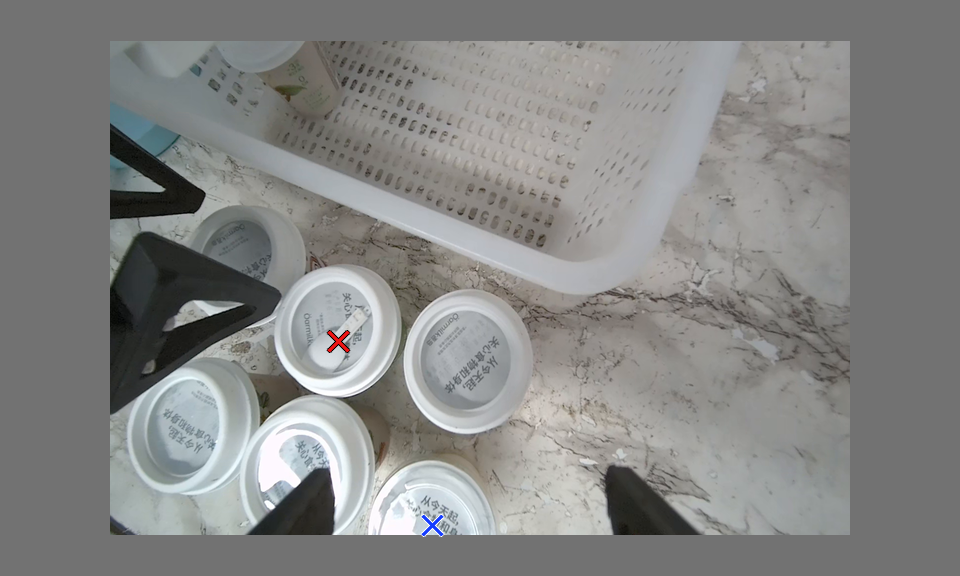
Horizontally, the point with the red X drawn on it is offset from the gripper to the left.
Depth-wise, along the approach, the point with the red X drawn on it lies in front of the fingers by 9.6cm.
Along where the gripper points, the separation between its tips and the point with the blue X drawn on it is 4.7cm.
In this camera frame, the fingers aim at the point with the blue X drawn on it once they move down.
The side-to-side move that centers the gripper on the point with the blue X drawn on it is 1.7cm to the left.
